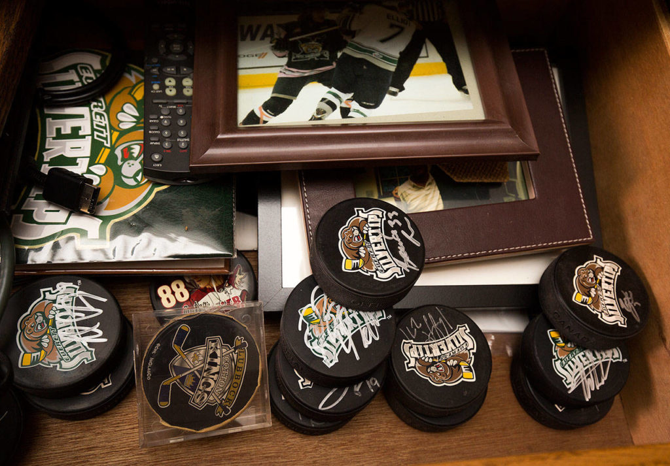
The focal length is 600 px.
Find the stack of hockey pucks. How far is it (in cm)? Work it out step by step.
Location: (346, 312)
Edges: (304, 431), (385, 202)
Apparent size = sqrt((385 - 304)**2 + (431 - 202)**2) = 243 px
Real size ~ 15.3 cm
Distance = focal length * real size / apparent size = 600 * 15.3 / 243 = 37.8 cm
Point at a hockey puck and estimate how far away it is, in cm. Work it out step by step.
Location: (200, 372)
Edges: (156, 413), (246, 327)
Apparent size = sqrt((246 - 156)**2 + (413 - 327)**2) = 124 px
Real size ~ 7.8 cm
Distance = focal length * real size / apparent size = 600 * 7.8 / 124 = 37.7 cm
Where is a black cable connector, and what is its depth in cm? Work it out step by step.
Location: (70, 191)
Edges: (44, 178), (97, 202)
Apparent size = sqrt((97 - 44)**2 + (202 - 178)**2) = 58 px
Real size ~ 4.0 cm
Distance = focal length * real size / apparent size = 600 * 4.0 / 58 = 41.4 cm
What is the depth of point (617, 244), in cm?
46.1
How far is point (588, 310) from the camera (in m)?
0.40
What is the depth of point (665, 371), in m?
0.41
